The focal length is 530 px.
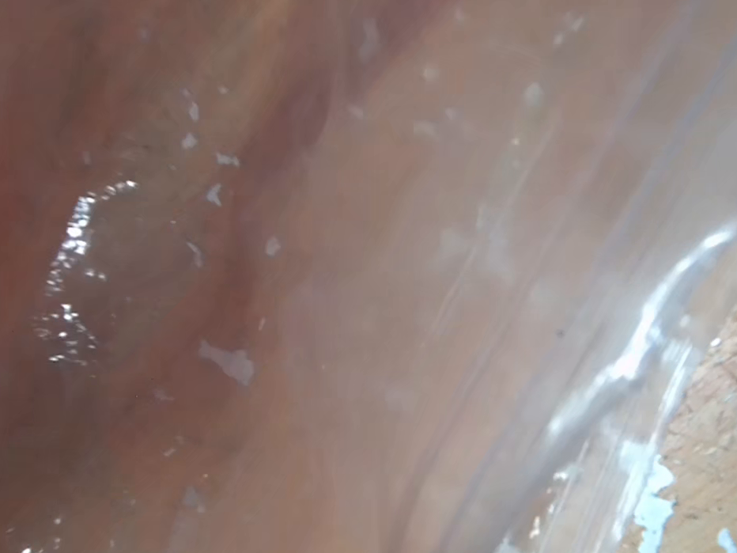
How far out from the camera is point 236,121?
169 millimetres

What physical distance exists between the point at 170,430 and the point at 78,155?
0.283 ft

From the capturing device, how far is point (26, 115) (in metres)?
0.176

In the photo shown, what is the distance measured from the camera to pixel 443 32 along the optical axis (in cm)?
16.1

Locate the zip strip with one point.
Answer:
[616,376]

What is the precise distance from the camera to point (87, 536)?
17.9 centimetres

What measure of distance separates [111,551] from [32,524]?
28mm

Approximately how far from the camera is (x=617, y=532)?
0.158m

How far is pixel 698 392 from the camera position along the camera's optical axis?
15.5 cm

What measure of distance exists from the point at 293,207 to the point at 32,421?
111mm

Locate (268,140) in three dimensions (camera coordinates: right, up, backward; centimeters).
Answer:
(-3.0, 3.8, -16.8)

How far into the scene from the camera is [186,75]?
170 millimetres

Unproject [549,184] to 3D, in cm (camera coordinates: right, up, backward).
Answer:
(5.4, 2.5, -15.9)

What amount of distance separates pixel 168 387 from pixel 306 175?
7.8 cm

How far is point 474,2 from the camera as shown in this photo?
0.160 m
